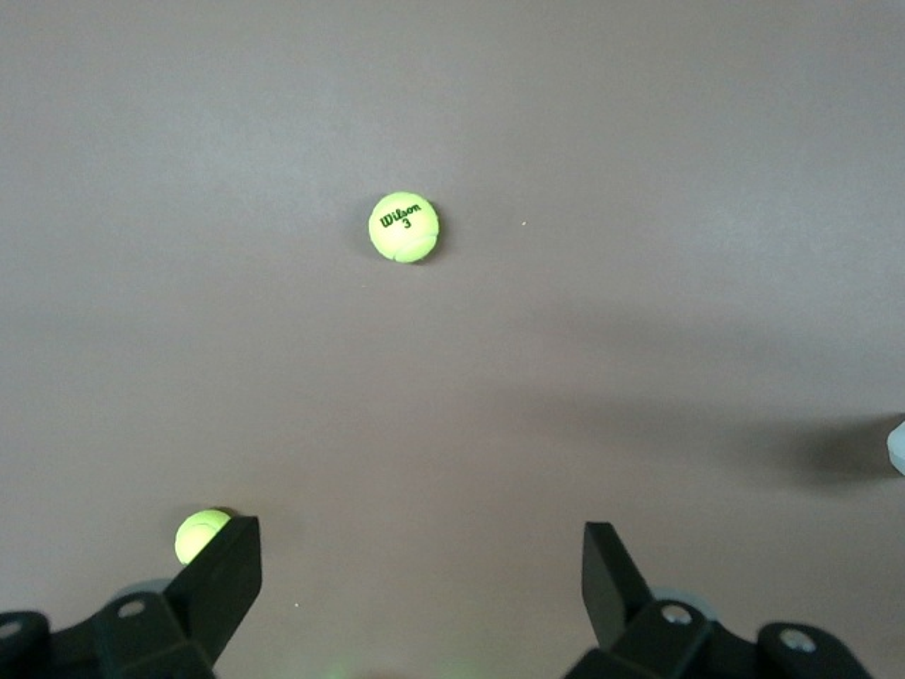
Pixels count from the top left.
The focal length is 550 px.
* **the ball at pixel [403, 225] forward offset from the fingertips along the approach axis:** 37.0 centimetres.
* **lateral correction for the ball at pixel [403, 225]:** Left.
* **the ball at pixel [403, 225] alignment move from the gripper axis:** Left by 4.1 centimetres, up by 14.4 centimetres.
